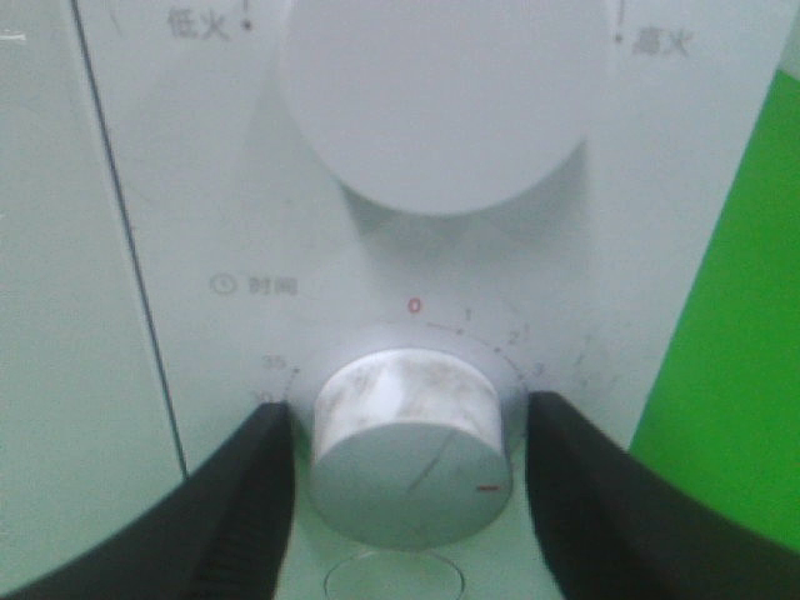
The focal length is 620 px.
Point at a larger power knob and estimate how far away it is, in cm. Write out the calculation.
Position in the image: (438, 100)
Edge pixels: (290, 108), (601, 108)
Apparent size = 601 - 290 = 311 px
Actual size ≈ 3.6 cm
Depth = focal length · actual size / apparent size = 620 · 3.6 / 311 = 7.2 cm
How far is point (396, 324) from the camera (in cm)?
11.0
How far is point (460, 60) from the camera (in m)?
0.069
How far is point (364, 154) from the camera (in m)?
0.075
